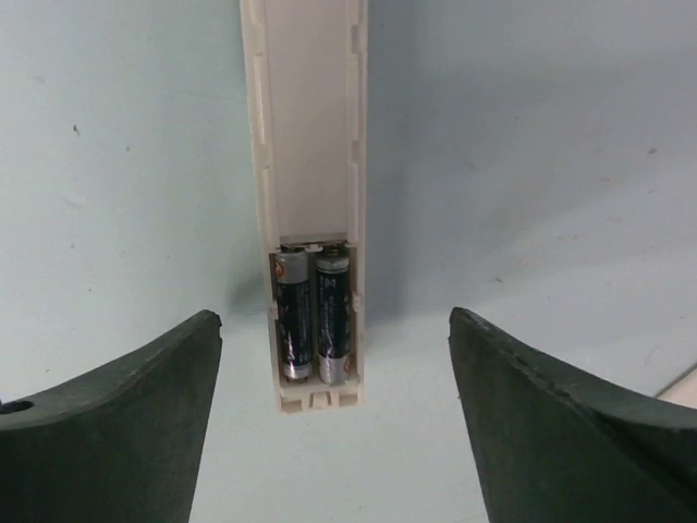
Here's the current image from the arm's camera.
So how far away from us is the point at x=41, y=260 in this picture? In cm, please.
13.8
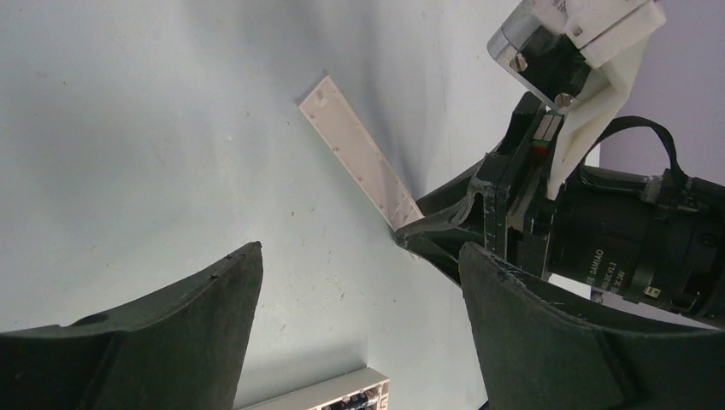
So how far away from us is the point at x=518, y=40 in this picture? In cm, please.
12.2
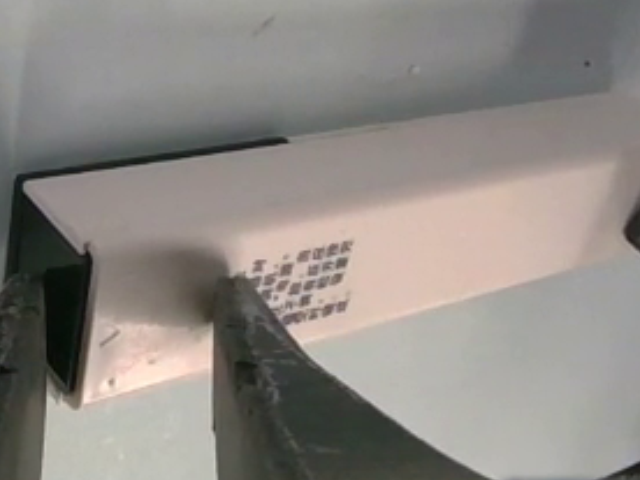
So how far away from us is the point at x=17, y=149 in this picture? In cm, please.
14.1
